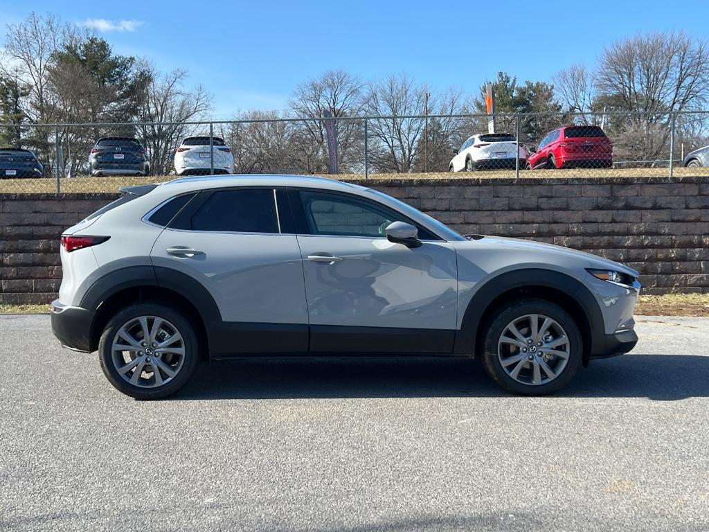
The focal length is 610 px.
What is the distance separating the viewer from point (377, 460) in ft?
12.1

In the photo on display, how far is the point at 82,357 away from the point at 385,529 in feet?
15.2

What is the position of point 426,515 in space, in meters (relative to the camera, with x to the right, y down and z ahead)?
(0.35, 1.22, 3.00)

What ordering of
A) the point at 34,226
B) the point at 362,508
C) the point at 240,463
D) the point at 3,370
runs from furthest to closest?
the point at 34,226, the point at 3,370, the point at 240,463, the point at 362,508

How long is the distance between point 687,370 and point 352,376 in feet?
10.4

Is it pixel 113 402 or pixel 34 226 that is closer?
pixel 113 402

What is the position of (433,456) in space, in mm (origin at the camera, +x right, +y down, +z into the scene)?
(479, 1159, 3744)

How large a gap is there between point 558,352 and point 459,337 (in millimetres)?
794

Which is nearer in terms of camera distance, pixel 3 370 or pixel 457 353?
pixel 457 353

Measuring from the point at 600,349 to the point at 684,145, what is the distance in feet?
37.3

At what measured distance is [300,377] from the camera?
5.66 m

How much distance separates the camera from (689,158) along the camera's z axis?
16.4m

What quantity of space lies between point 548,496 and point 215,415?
243 centimetres

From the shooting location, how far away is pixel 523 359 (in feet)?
16.0

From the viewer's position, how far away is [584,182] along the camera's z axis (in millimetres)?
10906

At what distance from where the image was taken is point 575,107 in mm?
53125

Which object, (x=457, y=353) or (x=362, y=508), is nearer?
(x=362, y=508)

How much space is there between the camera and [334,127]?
12.9 metres

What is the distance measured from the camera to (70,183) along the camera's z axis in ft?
42.3

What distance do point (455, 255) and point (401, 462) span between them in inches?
72.2

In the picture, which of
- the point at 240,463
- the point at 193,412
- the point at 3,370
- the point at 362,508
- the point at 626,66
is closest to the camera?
the point at 362,508

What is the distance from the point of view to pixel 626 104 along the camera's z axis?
50.3 m

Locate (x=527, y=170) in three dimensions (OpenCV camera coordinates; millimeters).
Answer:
(3670, -2037, 13047)
